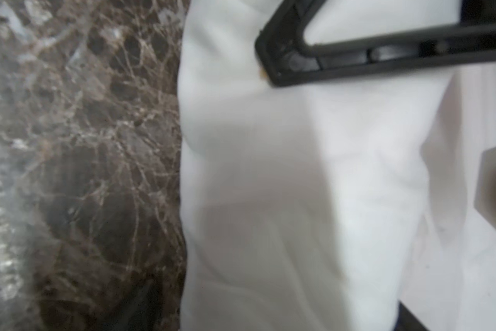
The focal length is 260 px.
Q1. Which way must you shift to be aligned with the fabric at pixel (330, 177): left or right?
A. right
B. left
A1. A

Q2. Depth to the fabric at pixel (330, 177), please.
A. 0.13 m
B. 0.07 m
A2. B

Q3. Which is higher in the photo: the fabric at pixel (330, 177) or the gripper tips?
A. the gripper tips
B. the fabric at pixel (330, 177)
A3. B

